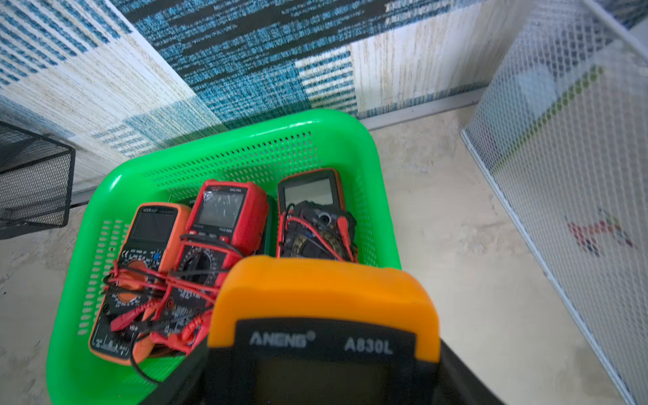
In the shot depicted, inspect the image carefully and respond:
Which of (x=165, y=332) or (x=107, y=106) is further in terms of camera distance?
(x=107, y=106)

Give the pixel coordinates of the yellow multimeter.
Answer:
(322,301)

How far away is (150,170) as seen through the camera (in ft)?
1.005

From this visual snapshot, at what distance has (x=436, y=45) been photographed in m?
0.284

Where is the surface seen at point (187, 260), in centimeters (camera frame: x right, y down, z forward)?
(-14.7, 6.2, 25.1)

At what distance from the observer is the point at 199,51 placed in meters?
0.261

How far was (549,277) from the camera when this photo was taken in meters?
0.239

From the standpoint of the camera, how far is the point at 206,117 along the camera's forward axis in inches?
13.73

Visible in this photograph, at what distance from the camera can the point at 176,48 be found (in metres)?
0.256

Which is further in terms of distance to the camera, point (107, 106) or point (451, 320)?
point (107, 106)

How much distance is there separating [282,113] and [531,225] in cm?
34.2

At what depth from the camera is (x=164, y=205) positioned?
0.300m

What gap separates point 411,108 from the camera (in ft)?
1.186

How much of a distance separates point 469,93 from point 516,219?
19.1cm

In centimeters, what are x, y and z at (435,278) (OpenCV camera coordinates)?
(13.5, 8.6, 26.7)

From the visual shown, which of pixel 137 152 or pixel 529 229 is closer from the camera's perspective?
pixel 529 229

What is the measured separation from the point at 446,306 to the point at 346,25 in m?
0.315

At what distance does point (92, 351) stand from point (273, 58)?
38.0 centimetres
